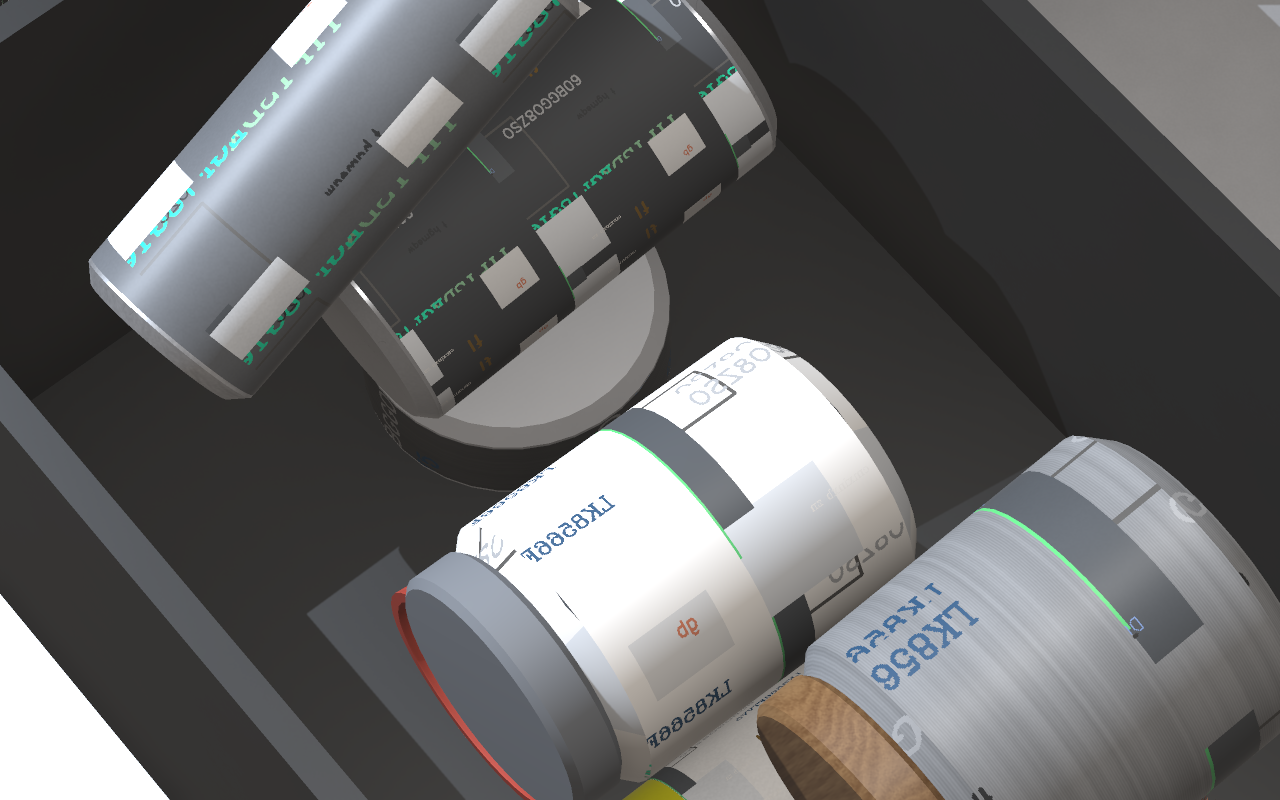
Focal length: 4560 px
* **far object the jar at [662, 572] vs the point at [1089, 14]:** point at [1089, 14]
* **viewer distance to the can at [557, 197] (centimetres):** 117
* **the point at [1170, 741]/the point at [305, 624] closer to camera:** point at [1170, 741]
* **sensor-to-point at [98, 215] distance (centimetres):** 121
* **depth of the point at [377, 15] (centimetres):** 111
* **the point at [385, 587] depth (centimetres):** 123
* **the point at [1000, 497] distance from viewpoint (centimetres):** 109
